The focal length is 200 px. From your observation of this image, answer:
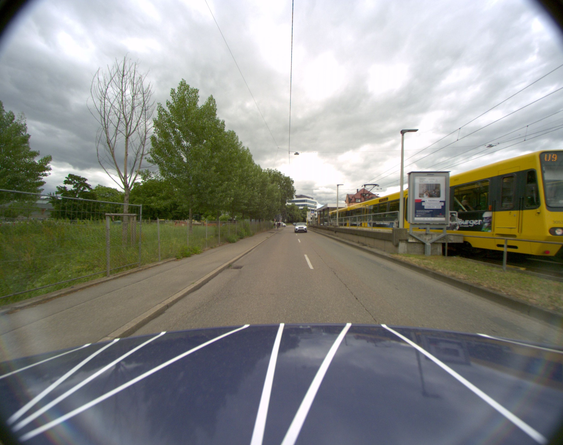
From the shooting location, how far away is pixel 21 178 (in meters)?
14.6

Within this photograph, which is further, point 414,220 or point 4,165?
point 4,165

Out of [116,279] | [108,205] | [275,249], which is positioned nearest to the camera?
[116,279]

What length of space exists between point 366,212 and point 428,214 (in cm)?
1043

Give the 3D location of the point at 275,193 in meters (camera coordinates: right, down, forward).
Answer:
(-1.26, -5.57, 35.65)

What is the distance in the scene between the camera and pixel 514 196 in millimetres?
6086

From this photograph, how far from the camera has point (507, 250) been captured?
5.34 metres

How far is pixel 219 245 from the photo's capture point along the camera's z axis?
42.5 ft

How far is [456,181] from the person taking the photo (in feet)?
27.1

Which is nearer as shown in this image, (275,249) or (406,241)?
(406,241)

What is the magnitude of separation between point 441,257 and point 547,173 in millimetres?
3686

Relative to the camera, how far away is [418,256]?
7767 millimetres

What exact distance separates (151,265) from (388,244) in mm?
9675

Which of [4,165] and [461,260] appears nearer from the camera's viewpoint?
[461,260]

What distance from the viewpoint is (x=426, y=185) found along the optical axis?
7.52 meters

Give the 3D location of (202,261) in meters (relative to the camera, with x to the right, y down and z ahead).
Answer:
(-3.47, 1.58, 8.54)

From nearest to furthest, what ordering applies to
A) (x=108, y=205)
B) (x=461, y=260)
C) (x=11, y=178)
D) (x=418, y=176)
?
1. (x=418, y=176)
2. (x=461, y=260)
3. (x=11, y=178)
4. (x=108, y=205)

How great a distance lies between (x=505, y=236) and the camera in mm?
6254

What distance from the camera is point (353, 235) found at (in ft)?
44.8

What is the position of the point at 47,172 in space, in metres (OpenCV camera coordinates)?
(-19.29, -4.24, 16.19)

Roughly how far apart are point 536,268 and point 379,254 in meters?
5.07

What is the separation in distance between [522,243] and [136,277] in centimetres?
1150

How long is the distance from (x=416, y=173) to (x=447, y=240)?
2819 millimetres
